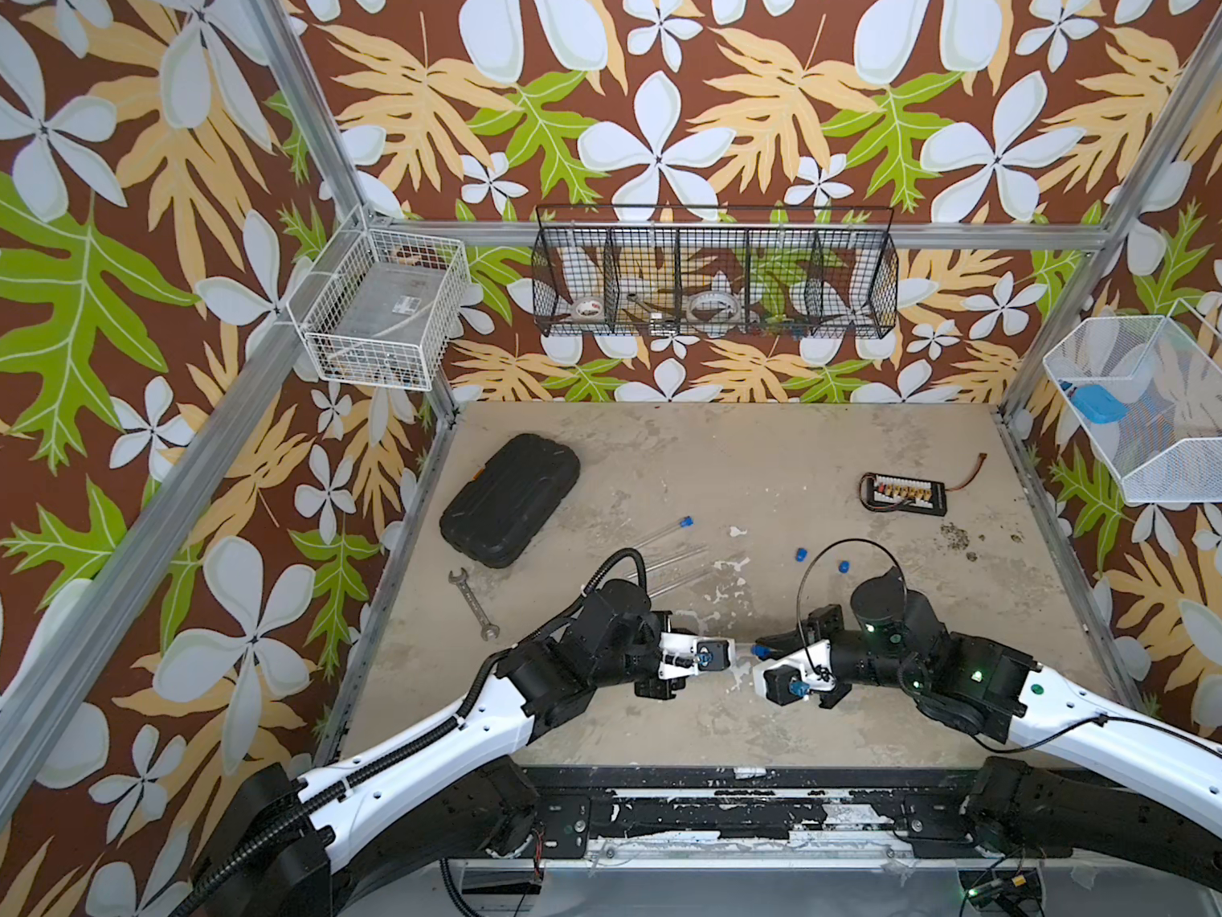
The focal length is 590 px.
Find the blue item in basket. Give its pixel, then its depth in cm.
(1101, 407), 86.8 cm
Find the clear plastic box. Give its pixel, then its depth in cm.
(394, 302), 87.5 cm
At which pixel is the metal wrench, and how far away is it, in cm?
(489, 632), 92.0 cm
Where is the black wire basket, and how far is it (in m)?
(772, 272), 1.004 m
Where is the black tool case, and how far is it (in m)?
(511, 500), 1.005 m
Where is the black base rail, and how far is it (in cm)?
(878, 813), 76.8 cm
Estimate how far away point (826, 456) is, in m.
1.168
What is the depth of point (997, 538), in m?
1.039
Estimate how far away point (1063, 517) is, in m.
1.106
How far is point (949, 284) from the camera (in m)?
1.039
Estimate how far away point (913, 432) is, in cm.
119.6
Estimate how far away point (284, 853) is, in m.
0.399
